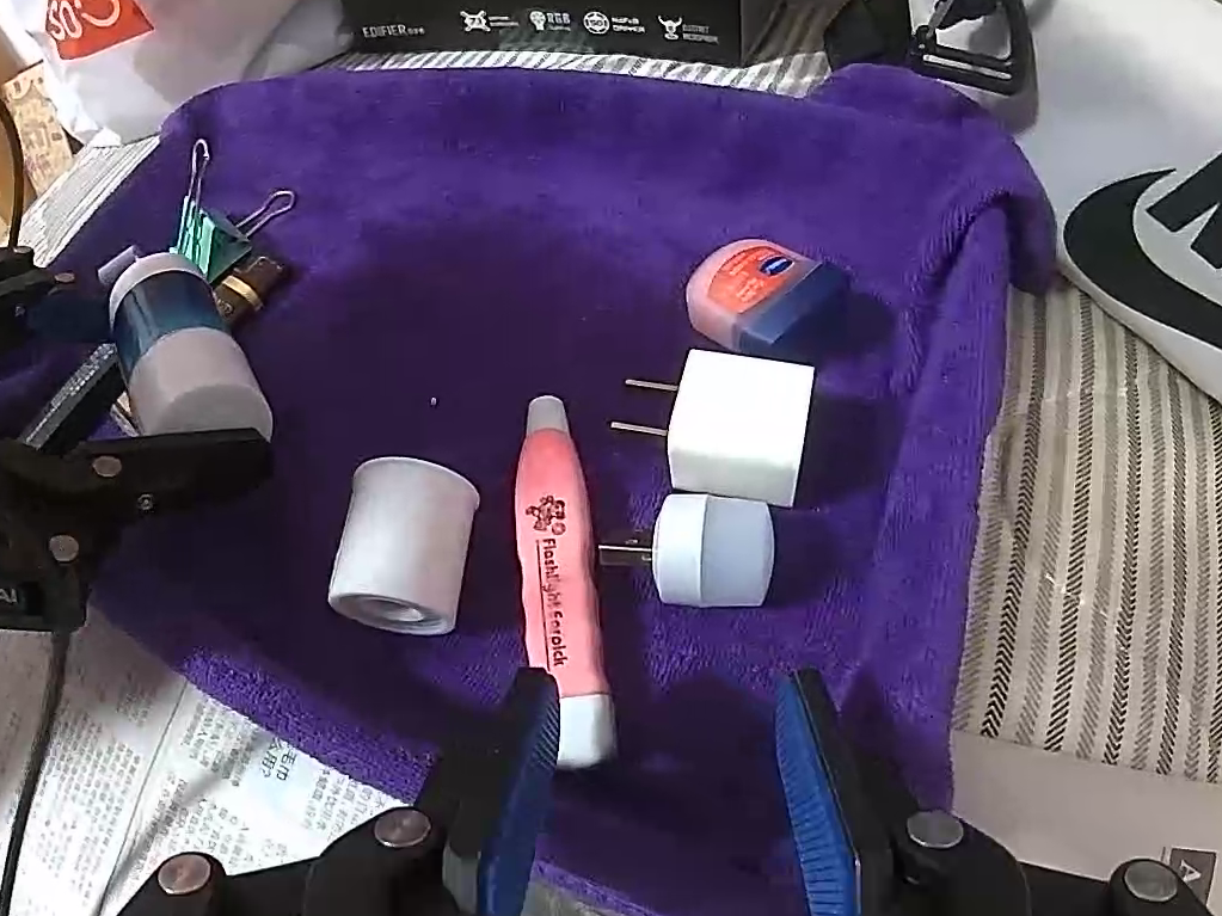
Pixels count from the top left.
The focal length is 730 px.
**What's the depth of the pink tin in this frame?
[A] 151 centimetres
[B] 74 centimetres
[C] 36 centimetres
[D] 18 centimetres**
[D] 18 centimetres

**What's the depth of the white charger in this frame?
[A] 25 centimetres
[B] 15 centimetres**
[B] 15 centimetres

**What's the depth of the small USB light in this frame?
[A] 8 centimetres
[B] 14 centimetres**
[B] 14 centimetres

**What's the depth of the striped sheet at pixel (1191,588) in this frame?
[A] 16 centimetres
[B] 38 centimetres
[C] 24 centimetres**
[A] 16 centimetres

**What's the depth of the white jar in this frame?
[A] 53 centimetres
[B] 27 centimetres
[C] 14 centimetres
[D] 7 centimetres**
[C] 14 centimetres

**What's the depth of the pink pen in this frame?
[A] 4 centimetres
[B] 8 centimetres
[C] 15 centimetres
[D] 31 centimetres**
[C] 15 centimetres

